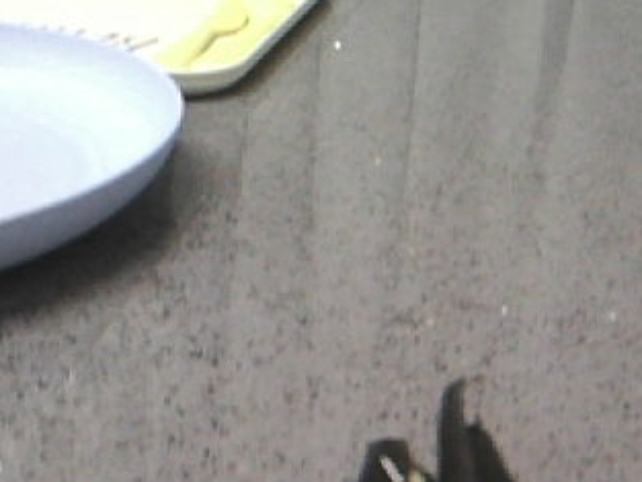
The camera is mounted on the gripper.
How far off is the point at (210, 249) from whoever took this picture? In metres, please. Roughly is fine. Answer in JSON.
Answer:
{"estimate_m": 0.34}
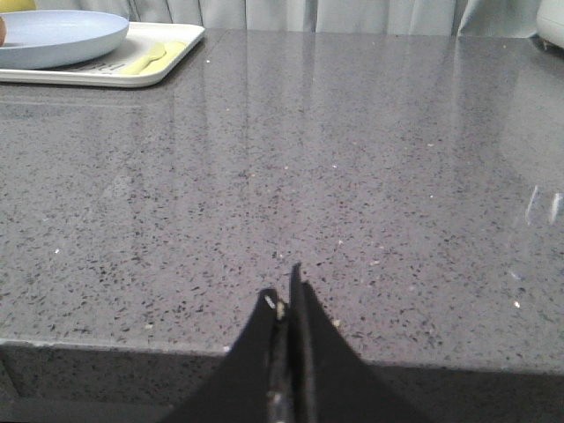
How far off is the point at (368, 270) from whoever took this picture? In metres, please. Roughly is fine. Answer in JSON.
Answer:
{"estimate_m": 0.22}
